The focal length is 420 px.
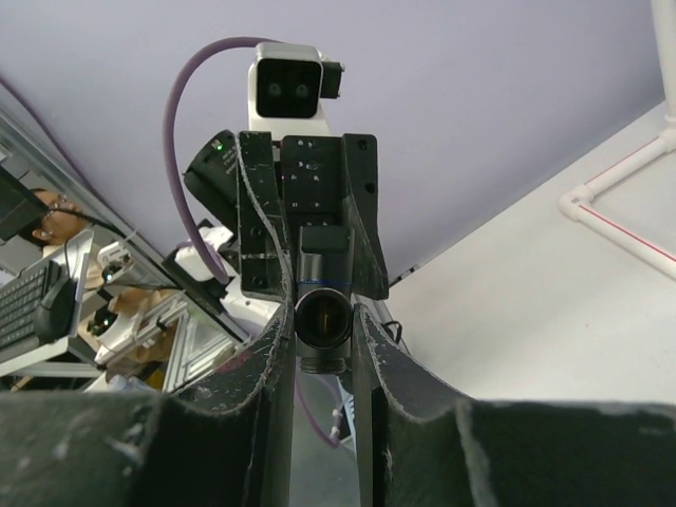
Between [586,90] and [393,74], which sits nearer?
[393,74]

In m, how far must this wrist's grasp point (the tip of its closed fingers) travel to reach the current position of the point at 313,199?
0.129

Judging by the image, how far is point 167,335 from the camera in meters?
1.282

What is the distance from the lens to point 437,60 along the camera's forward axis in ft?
2.243

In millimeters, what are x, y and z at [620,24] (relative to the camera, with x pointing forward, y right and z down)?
(708, 489, -401)

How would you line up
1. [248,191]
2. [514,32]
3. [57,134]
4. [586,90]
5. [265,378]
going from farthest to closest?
[586,90] → [514,32] → [57,134] → [248,191] → [265,378]

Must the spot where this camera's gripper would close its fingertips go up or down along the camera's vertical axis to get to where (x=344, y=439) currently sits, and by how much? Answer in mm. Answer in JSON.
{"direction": "down", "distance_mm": 245}

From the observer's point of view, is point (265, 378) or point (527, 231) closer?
point (265, 378)

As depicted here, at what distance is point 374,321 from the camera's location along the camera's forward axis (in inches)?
4.89

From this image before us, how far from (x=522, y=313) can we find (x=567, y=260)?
10.8 cm

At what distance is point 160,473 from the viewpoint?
3.9 centimetres

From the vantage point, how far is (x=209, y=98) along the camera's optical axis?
0.648 m

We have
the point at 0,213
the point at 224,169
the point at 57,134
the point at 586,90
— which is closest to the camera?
the point at 224,169

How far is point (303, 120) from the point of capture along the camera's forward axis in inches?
11.05

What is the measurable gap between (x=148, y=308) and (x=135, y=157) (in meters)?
0.777

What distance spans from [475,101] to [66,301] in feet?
2.425

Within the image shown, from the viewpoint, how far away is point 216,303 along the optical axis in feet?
2.011

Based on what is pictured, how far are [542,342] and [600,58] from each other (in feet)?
1.783

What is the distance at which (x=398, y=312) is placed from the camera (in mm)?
735

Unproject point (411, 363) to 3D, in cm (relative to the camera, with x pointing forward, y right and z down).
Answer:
(9.3, 1.6, 2.4)

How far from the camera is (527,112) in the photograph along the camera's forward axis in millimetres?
755

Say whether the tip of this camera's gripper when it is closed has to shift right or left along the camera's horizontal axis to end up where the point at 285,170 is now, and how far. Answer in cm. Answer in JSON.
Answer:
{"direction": "left", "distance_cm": 2.9}

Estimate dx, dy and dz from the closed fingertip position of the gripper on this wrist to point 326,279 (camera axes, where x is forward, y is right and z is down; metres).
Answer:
(0.006, 0.000, -0.012)

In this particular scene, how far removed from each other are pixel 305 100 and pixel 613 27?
0.725 meters

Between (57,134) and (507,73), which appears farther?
(507,73)

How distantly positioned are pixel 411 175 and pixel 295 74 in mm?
546

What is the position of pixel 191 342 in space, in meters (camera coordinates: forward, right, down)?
(1.103, -0.391, 0.229)
